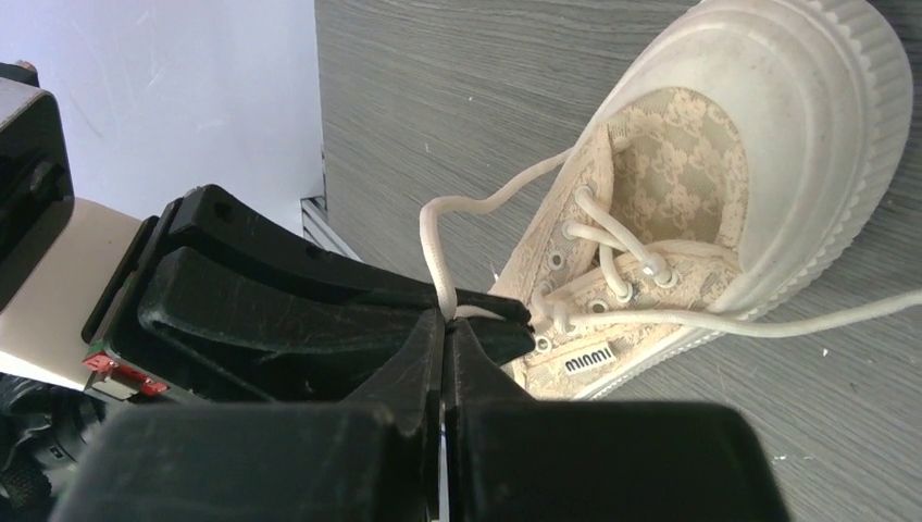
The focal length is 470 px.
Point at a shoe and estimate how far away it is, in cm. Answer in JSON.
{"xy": [731, 160], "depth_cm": 14.3}
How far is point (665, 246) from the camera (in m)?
0.170
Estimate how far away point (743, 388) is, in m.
0.210
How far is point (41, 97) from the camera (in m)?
0.111
